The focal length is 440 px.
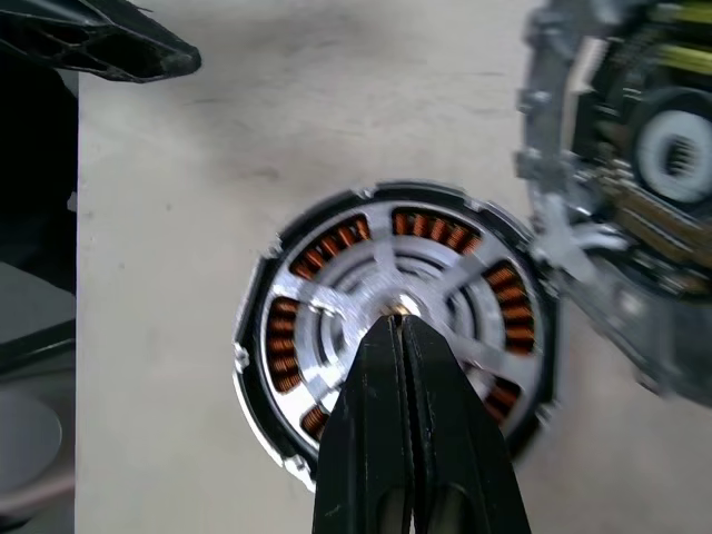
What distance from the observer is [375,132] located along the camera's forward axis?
0.18 meters

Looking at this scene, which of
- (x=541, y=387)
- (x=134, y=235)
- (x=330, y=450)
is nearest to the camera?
(x=330, y=450)

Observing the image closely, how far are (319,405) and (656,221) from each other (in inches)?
3.12

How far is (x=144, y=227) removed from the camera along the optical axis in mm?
177

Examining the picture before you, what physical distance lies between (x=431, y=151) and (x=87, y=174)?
0.15m

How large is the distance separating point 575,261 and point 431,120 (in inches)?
4.04

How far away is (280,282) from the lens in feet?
0.37

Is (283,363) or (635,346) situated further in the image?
(283,363)

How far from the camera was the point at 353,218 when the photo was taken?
117mm

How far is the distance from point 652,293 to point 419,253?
0.06 m

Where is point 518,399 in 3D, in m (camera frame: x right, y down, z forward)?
(0.037, 0.030, 0.099)

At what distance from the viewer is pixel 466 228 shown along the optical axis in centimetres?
11.4

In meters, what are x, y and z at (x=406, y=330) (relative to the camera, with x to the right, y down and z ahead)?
(0.011, 0.014, 0.094)

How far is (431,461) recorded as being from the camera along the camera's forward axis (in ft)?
0.20

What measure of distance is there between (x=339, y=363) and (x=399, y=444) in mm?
45

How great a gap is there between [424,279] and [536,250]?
2.7cm

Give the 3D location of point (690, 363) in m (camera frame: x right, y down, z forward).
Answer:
(0.059, 0.017, 0.077)

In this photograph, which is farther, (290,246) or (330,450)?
(290,246)

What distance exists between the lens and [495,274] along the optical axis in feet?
0.36

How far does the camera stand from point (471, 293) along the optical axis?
0.11m

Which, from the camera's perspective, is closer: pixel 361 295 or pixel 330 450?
pixel 330 450

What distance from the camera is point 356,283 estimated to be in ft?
0.38

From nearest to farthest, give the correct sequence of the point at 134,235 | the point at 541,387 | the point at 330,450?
the point at 330,450
the point at 541,387
the point at 134,235
